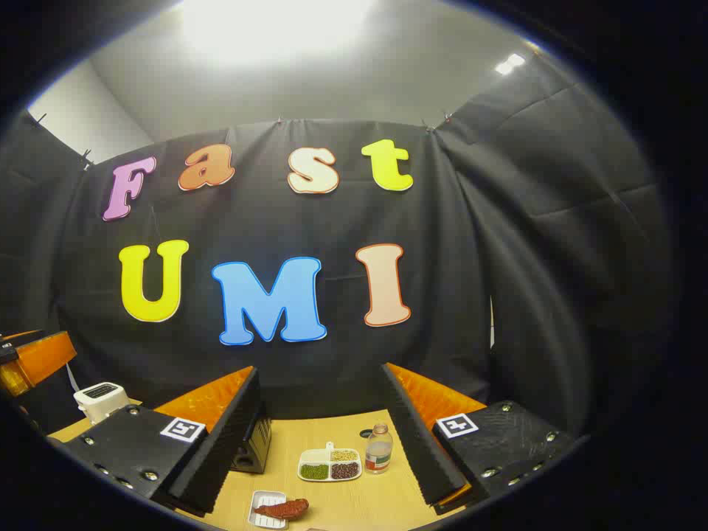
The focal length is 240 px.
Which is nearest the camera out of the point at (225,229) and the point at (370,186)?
the point at (225,229)
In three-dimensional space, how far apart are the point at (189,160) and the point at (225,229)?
around 39.5 centimeters
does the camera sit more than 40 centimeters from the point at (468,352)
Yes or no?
yes
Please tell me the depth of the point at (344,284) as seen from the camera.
around 74.3 centimeters
